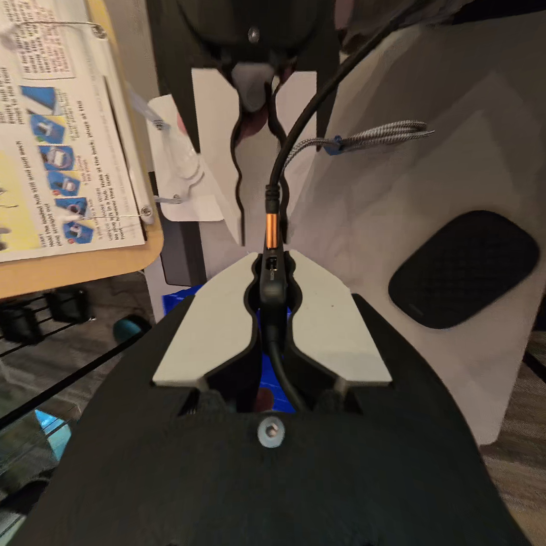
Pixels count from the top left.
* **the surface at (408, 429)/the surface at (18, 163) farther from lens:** The surface at (18, 163)
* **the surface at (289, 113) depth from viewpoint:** 13.5 cm
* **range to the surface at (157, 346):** 7.2 cm
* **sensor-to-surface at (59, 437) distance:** 279.2 cm
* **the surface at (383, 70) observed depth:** 31.5 cm
